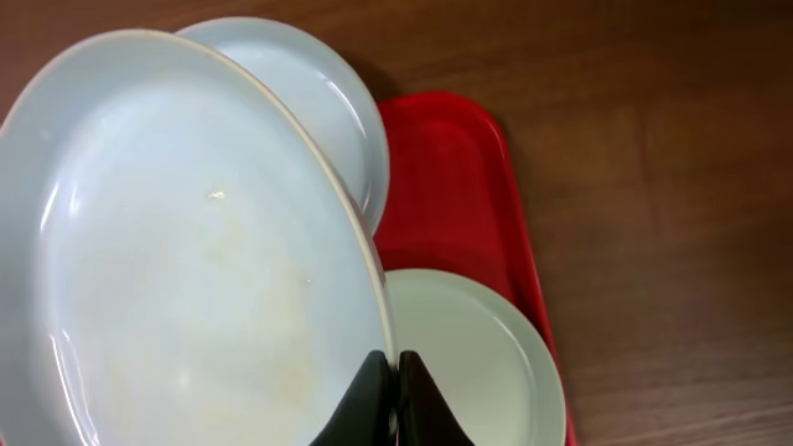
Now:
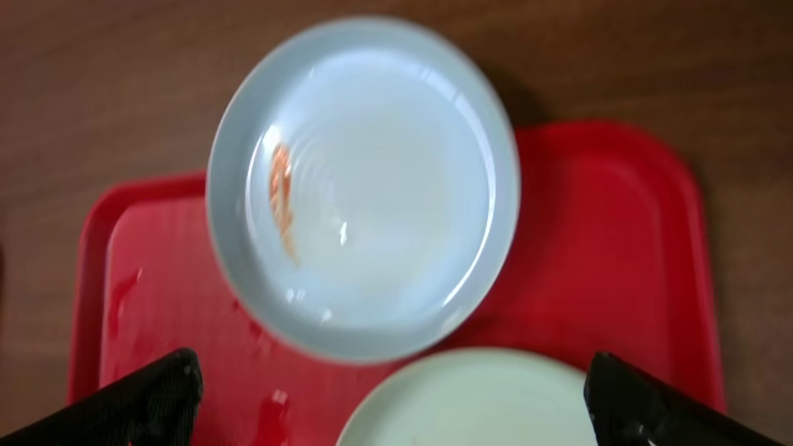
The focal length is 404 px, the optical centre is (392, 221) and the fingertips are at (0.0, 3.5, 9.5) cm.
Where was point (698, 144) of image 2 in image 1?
[499, 104]
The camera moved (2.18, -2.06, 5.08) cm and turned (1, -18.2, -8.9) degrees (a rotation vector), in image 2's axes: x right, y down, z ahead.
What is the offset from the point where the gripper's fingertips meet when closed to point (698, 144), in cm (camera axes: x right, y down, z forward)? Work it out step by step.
Match in image 1: (499, 104)
Lens distortion: small, but the parallax is too slight for a reliable depth
Depth ≈ 19.7 cm
Right of the camera ≈ 15.1 cm
Down from the camera ≈ -3.8 cm
Offset = (right, down, depth) - fingertips = (15.1, -3.8, 19.7) - (0.0, 3.5, 9.5) = (15.1, -7.3, 10.2) cm
Between the fingers? no
